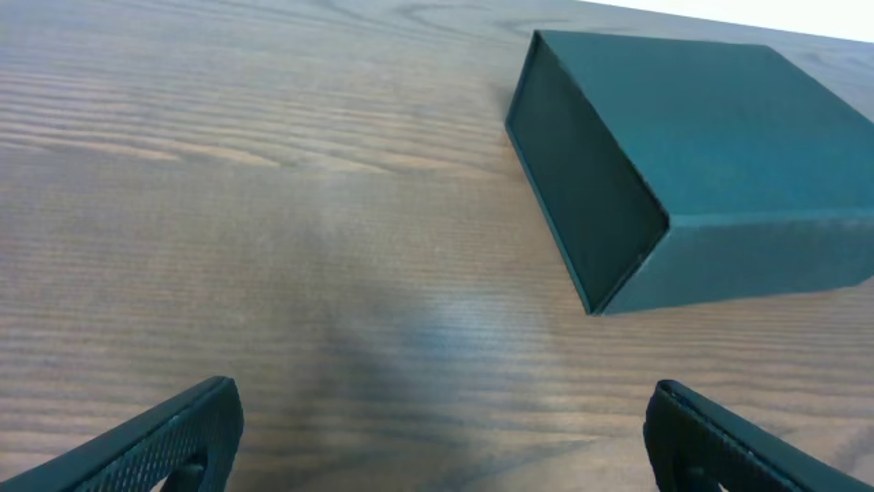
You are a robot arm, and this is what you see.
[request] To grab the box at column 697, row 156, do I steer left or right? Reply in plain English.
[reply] For alignment with the box at column 697, row 156, the direction of travel is right.
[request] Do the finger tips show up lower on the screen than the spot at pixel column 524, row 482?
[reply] No.
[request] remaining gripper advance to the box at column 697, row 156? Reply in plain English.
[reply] The forward distance from the fingertips along the tool axis to the box at column 697, row 156 is 15 centimetres.
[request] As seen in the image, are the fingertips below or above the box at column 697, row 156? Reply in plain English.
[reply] In the image, the fingertips are below the box at column 697, row 156.
